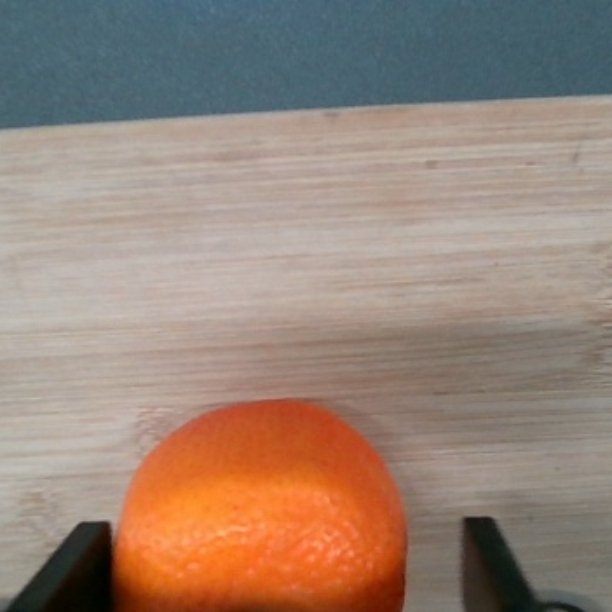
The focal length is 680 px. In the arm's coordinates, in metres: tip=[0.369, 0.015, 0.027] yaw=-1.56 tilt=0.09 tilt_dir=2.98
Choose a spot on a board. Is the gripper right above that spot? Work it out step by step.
Board: at (504, 274)
Spot straight below the gripper: (290, 569)
Error right in the picture ≈ 0.056 m
Error up in the picture ≈ 0.068 m
Picture right, in the arm's axes = (cos(yaw), sin(yaw)) = (cos(-1.56), sin(-1.56)) = (0.011, -1.000)
Picture up, in the arm's axes = (-sin(yaw), cos(yaw)) = (1.000, 0.011)
Move = error right × picture right + error up × picture up = 0.056 × (0.011, -1.000) + 0.068 × (1.000, 0.011) = (0.069, -0.055) m
New position = tip + move = (0.369, 0.015) + (0.069, -0.055) = (0.438, -0.040) m
Length of the move = √(0.069² + (-0.055)²) = 0.088 m
Lined up (within 0.02 m)? 0.088 ≥ 0.02, so no
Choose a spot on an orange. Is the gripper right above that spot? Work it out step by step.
Orange: at (258, 558)
Spot straight below the gripper: (290, 569)
Error right in the picture ≈ -0.002 m
Error up in the picture ≈ 0.023 m
Picture right, in the arm's axes = (cos(yaw), sin(yaw)) = (cos(-1.56), sin(-1.56)) = (0.011, -1.000)
Picture up, in the arm's axes = (-sin(yaw), cos(yaw)) = (1.000, 0.011)
Move = error right × picture right + error up × picture up = -0.002 × (0.011, -1.000) + 0.023 × (1.000, 0.011) = (0.023, 0.002) m
New position = tip + move = (0.369, 0.015) + (0.023, 0.002) = (0.392, 0.017) m
Length of the move = √(0.023² + 0.002²) = 0.023 m
Lined up (within 0.02 m)? 0.023 ≥ 0.02, so no
